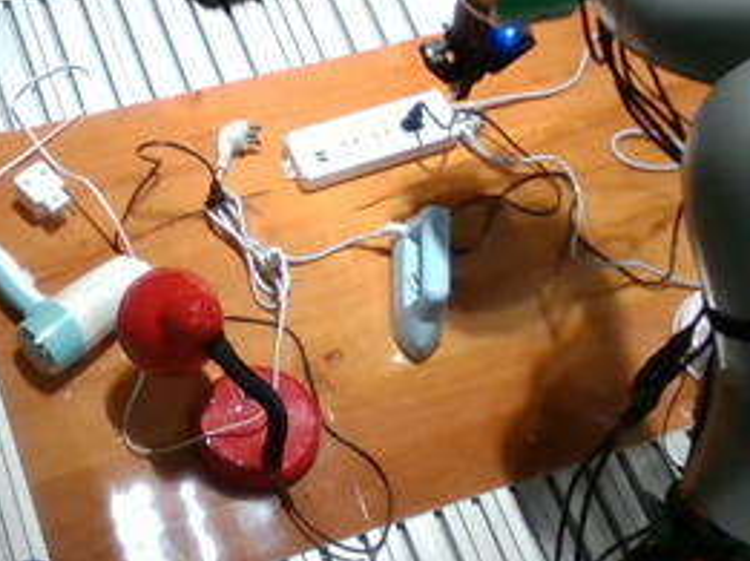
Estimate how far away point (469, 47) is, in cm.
132.9
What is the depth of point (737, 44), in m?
0.92
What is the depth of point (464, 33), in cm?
130.0
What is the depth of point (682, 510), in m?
0.97
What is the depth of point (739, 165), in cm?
80.0
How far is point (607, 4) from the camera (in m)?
0.98
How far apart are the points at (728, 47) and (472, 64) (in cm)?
45.4
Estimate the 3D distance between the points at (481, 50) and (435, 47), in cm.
4.7
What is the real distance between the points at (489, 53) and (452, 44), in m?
0.05
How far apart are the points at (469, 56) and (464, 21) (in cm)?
5.5
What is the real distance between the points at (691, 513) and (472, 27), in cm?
55.2
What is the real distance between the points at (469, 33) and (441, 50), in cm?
4.6
